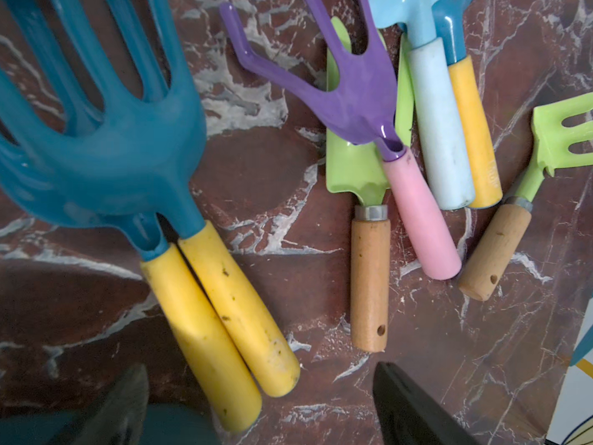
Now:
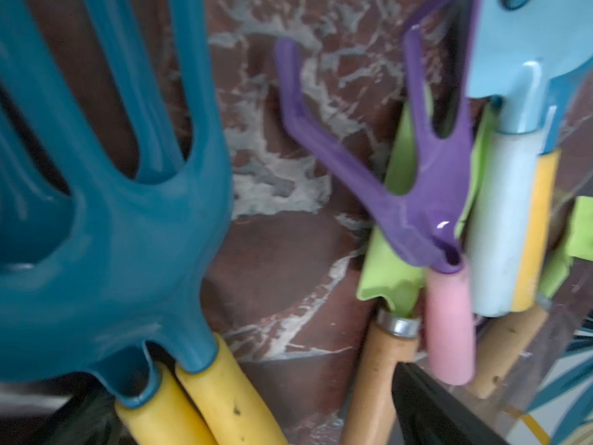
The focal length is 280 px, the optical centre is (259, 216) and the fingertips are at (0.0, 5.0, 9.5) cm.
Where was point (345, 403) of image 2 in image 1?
[350, 307]
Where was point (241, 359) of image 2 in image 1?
[247, 249]
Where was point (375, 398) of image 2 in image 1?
[365, 280]
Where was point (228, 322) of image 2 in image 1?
[231, 216]
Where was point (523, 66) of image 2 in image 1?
out of view
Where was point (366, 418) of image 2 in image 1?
[362, 300]
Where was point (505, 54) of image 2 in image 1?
out of view
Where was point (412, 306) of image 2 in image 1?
[380, 201]
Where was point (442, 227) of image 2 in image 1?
[383, 127]
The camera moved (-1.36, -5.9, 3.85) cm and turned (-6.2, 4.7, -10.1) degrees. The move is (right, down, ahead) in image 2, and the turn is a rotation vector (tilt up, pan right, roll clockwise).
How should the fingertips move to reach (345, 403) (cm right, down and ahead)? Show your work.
In image 1: (350, 307)
Lens distortion: small
With the camera's turn undone = (350, 307) rotated by (6.2, -4.7, 10.1) degrees = (309, 285)
Shift in y = 285 − 403 = -118 px
Pixels from centre = 285 − 216 = 69 px
Depth = (focal length × move down − pixels from centre × move ahead) ÷ shift = (280 × (-5.9) − 69 × 3.85) ÷ (-118) = (-1652 − 265.65) ÷ (-118) = -1917.65 ÷ (-118) = 16.3 cm
Right of the camera ≈ 5.0 cm
Down from the camera ≈ 10.1 cm
From the fingertips = (right, down, depth) − fingertips = (5.0, 10.1, 16.3) − (0.0, 5.0, 9.5) = (5.0, 5.1, 6.8) cm
If I closed now, would that point be between the fingertips? no
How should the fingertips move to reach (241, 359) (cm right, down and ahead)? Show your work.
In image 1: (247, 249)
Lens distortion: small
With the camera's turn undone = (247, 249) rotated by (6.2, -4.7, 10.1) degrees = (221, 214)
Shift in y = 214 − 359 = -145 px
Pixels from centre = 214 − 216 = -2 px
Depth = (focal length × move down − pixels from centre × move ahead) ÷ shift = (280 × (-5.9) − (-2) × 3.85) ÷ (-145) = (-1652 − (-7.7)) ÷ (-145) = -1644.3 ÷ (-145) = 11.3 cm
Right of the camera ≈ -0.7 cm
Down from the camera ≈ 5.4 cm
From the fingertips = (right, down, depth) − fingertips = (-0.7, 5.4, 11.3) − (0.0, 5.0, 9.5) = (-0.7, 0.4, 1.8) cm
If I closed now, would that point be between the fingertips? maybe
